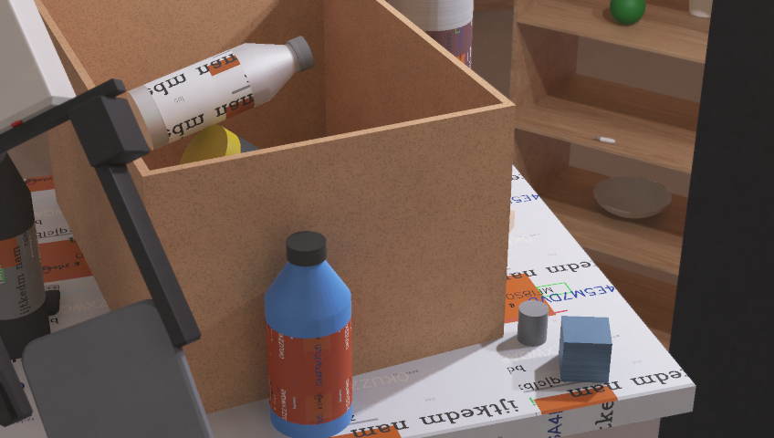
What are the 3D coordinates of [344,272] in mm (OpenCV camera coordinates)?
(-33, 42, 1087)

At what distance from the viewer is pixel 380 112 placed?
1.33m

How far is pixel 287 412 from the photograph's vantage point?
105.9 cm

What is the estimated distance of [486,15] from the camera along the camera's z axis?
14.603 feet

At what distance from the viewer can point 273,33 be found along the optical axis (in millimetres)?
1408

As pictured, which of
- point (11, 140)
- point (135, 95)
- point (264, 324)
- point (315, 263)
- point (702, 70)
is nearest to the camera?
point (11, 140)

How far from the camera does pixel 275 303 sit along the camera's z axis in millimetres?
1022

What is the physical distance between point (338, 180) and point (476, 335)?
216mm

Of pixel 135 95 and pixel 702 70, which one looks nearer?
pixel 135 95

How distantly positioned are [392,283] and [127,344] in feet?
1.72

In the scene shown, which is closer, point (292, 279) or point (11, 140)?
point (11, 140)

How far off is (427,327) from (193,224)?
24.0 centimetres

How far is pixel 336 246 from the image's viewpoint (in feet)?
3.52

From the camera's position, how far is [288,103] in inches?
57.19

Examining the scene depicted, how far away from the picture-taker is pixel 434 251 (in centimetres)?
111.5

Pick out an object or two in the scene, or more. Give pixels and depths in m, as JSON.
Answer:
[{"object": "bottle", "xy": [308, 343], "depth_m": 1.022}]

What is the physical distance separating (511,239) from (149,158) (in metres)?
0.38

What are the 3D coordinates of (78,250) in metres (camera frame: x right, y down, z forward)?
(-0.295, 0.030, 1.315)
